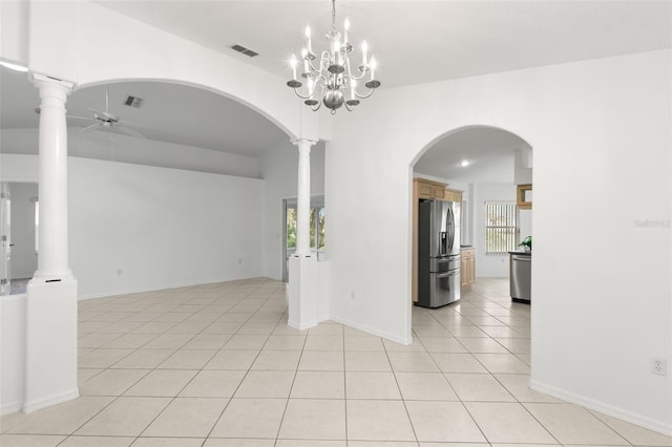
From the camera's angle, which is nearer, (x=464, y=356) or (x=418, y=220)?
(x=464, y=356)

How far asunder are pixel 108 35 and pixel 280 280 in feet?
20.0

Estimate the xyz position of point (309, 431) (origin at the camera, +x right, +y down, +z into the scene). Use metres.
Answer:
(-0.18, 1.40, 2.26)

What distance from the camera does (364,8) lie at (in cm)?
249

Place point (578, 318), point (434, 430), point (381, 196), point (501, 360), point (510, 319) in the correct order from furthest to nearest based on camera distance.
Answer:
point (510, 319) → point (381, 196) → point (501, 360) → point (578, 318) → point (434, 430)

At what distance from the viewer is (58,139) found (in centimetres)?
257

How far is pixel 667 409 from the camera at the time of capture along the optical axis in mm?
2375

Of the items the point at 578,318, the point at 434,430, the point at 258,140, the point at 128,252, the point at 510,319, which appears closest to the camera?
the point at 434,430

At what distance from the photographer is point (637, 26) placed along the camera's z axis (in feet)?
7.73

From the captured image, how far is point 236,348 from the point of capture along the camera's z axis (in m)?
3.71

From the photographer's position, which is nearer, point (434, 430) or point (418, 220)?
point (434, 430)

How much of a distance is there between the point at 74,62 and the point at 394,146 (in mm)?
3101

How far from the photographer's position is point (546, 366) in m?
2.91

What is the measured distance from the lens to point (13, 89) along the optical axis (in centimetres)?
515

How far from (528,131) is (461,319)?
9.75ft

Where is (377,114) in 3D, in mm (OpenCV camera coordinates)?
(522, -1366, 4250)

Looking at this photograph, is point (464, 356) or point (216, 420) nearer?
point (216, 420)

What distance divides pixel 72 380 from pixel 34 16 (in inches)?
106

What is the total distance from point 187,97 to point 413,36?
14.7 ft

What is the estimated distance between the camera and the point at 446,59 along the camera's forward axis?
10.4 ft

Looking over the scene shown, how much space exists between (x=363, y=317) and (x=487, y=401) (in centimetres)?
189

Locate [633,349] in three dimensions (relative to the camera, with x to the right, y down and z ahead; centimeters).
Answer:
(223, 95, 253)

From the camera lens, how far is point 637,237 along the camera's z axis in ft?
8.31
